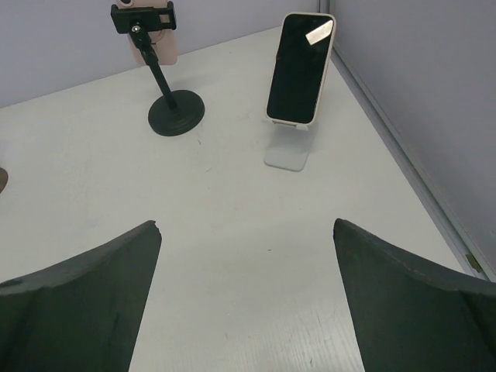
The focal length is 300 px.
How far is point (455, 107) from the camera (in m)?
0.390
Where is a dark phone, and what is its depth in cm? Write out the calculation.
Location: (302, 60)
Endpoints: (276, 62), (324, 72)
Apparent span = sqrt((324 - 276)^2 + (72 - 62)^2) = 49 px
Actual span ≈ 7.0 cm
Depth = focal length * actual span / apparent span = 300 * 7.0 / 49 = 42.9 cm
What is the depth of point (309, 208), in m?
0.438
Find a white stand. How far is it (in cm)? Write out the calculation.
Location: (288, 150)
Endpoints: (272, 137), (310, 148)
Apparent span = sqrt((310 - 272)^2 + (148 - 137)^2) = 40 px
Actual span ≈ 6.9 cm
Depth = focal length * actual span / apparent span = 300 * 6.9 / 40 = 51.8 cm
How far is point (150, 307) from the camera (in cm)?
40.2
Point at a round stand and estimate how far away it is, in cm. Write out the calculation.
Location: (167, 122)
Endpoints: (150, 126), (202, 100)
Apparent span = sqrt((202 - 150)^2 + (126 - 100)^2) = 58 px
Actual span ≈ 10.9 cm
Depth = focal length * actual span / apparent span = 300 * 10.9 / 58 = 56.4 cm
